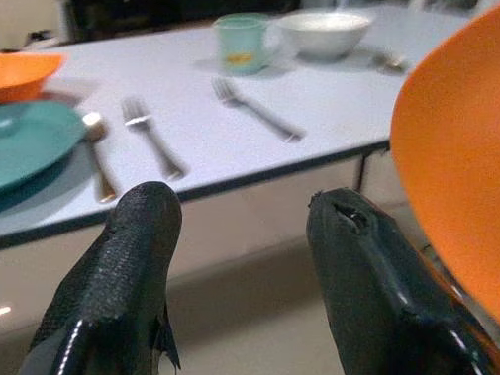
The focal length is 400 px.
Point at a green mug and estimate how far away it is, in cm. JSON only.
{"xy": [244, 54], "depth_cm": 66.3}
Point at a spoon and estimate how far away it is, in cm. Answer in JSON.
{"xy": [96, 132], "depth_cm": 46.5}
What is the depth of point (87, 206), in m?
0.351
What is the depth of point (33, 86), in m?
0.517
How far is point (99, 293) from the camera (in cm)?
6.0
